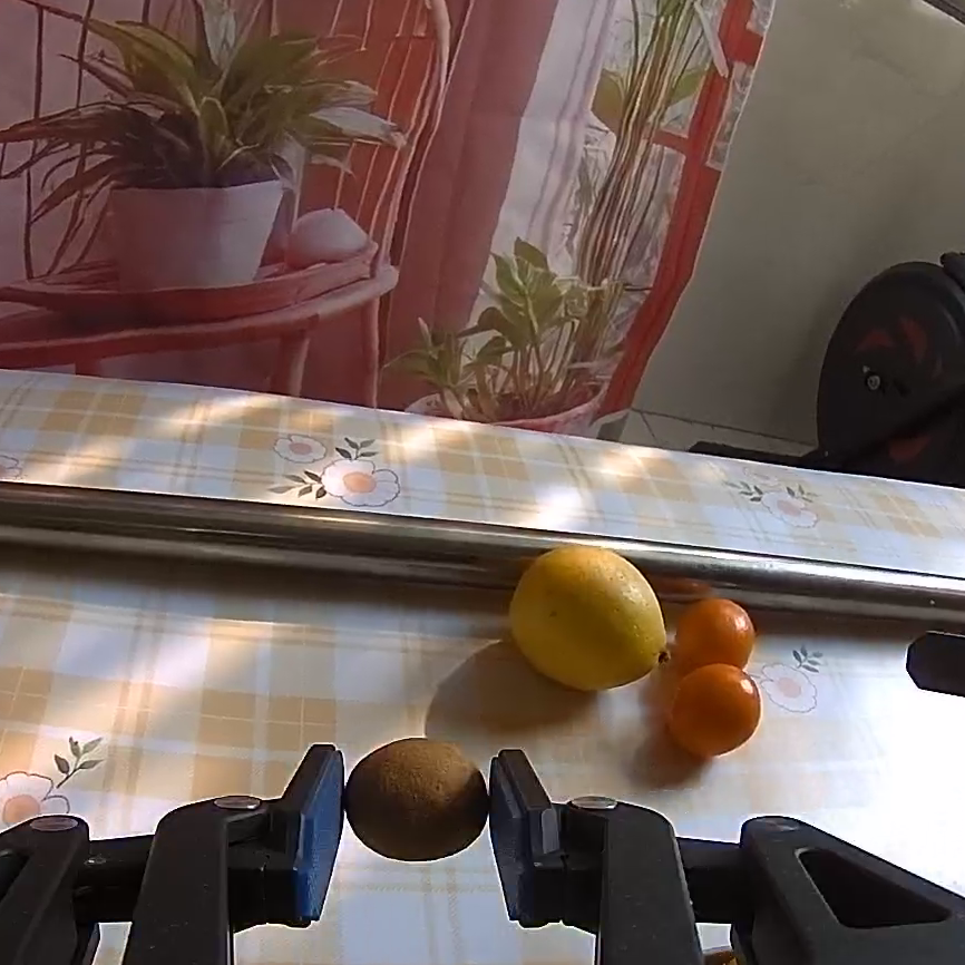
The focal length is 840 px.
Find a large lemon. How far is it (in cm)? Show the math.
Location: (584, 616)
Opposite edges: (561, 547), (608, 688)
Size in pixels = sqrt((608 - 561)^2 + (688 - 547)^2) = 149 px
Actual size ≈ 5.7 cm
Depth = focal length * actual size / size in pixels = 840 * 5.7 / 149 = 32.1 cm
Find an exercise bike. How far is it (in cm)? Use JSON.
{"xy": [937, 386], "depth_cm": 110.3}
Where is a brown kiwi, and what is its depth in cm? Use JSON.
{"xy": [417, 798], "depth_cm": 13.6}
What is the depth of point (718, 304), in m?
1.420
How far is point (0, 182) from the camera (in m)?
0.455
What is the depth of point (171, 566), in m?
0.342
